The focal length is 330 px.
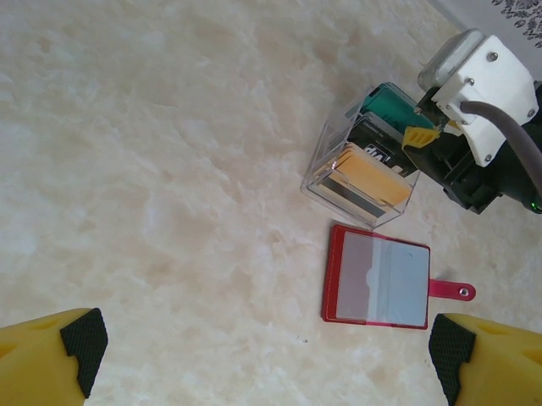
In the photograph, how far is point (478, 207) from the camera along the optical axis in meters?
0.26

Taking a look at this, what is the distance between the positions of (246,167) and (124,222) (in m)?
0.13

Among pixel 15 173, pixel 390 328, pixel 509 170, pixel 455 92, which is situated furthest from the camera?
pixel 390 328

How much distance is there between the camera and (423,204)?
1.452 ft

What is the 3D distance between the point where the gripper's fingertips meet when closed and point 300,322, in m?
0.26

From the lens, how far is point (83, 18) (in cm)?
29.2

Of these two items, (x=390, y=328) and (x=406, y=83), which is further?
(x=406, y=83)

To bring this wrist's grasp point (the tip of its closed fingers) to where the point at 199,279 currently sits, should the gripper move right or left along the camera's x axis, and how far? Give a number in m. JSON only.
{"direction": "left", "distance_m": 0.061}

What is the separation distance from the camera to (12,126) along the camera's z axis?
258mm

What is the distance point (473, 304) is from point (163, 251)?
0.42m

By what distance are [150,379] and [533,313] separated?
56.5 centimetres

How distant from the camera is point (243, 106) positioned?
0.35m

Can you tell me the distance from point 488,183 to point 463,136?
0.04 m

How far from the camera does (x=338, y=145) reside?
1.108ft

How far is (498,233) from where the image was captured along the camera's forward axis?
1.653 ft

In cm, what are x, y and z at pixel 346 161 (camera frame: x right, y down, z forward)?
(8.2, -4.5, 33.5)

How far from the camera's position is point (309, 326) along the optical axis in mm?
344

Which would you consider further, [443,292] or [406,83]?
[406,83]

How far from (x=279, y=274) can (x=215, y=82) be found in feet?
0.68

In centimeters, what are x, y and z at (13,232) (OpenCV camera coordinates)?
(-19.1, 2.0, 24.9)

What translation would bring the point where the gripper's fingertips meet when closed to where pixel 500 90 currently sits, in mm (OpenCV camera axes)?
(150, -108, 117)

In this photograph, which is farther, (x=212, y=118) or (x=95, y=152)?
(x=212, y=118)

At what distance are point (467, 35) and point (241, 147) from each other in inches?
8.17

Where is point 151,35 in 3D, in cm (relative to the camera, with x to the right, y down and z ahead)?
(-10.9, -16.4, 31.6)

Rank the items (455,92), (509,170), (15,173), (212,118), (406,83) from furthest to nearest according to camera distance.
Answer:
(406,83)
(212,118)
(15,173)
(509,170)
(455,92)

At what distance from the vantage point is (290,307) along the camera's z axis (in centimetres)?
33.9

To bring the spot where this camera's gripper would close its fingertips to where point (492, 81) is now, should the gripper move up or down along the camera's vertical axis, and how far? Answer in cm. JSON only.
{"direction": "up", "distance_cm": 11.3}
